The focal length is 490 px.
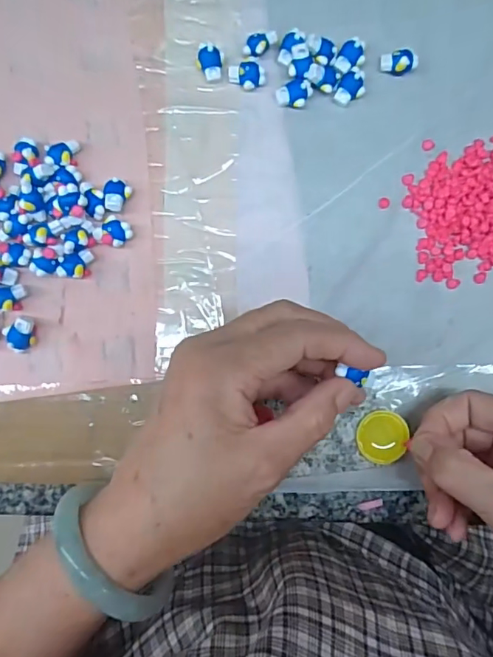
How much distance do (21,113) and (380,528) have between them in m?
0.353

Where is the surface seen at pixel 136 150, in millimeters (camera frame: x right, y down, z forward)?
(-66, -106, 291)

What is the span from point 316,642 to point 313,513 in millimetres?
88

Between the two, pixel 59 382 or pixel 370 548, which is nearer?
pixel 59 382

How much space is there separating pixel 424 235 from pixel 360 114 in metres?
0.084

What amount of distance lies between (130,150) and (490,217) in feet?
0.715

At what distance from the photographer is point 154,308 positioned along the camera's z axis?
0.937 feet

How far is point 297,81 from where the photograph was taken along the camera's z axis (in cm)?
29.1

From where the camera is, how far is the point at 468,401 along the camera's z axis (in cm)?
26.3

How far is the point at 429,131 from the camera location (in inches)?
11.83

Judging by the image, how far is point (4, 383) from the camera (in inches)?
11.01

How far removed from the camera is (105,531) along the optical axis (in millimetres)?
201

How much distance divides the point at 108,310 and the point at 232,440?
0.427 ft

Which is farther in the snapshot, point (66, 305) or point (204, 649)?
point (66, 305)

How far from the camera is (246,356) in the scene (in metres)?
0.194

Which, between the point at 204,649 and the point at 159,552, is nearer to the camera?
the point at 159,552

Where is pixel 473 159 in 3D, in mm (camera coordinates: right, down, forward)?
(139, -103, 297)

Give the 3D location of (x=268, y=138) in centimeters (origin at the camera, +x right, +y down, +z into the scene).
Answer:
(1.3, -11.5, 29.4)

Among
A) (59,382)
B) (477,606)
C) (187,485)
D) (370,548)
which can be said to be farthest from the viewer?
(477,606)

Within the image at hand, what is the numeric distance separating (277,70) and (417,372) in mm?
200

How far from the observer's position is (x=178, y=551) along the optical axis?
195mm

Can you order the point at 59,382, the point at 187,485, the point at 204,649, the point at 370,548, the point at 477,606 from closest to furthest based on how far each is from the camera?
the point at 187,485
the point at 204,649
the point at 59,382
the point at 370,548
the point at 477,606

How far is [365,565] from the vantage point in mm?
281
